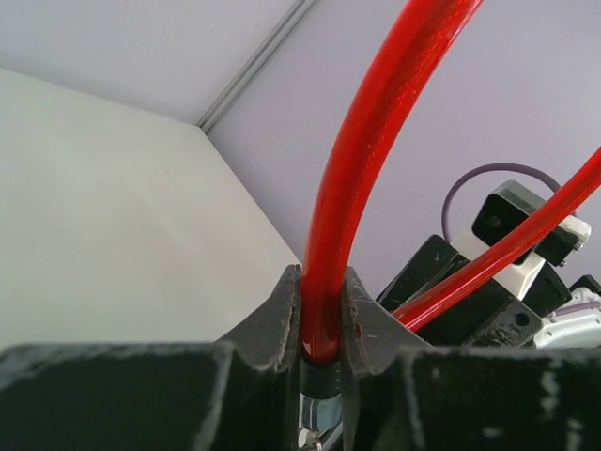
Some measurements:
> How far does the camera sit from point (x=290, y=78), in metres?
0.947 metres
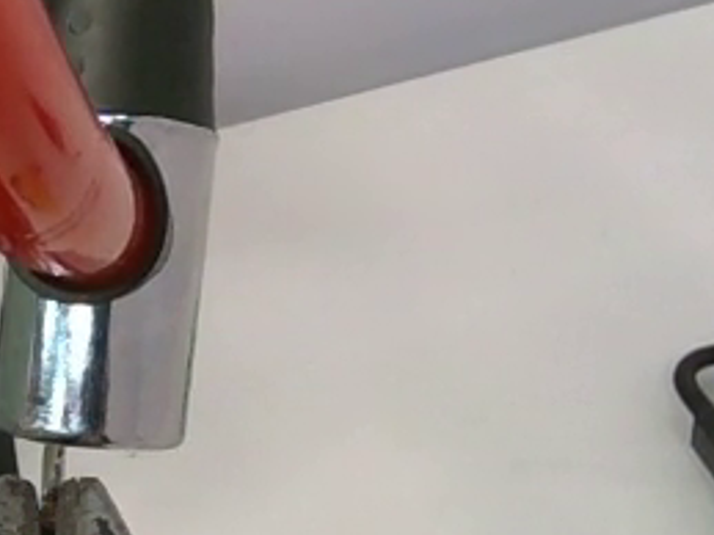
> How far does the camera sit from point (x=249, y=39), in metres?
0.739 metres
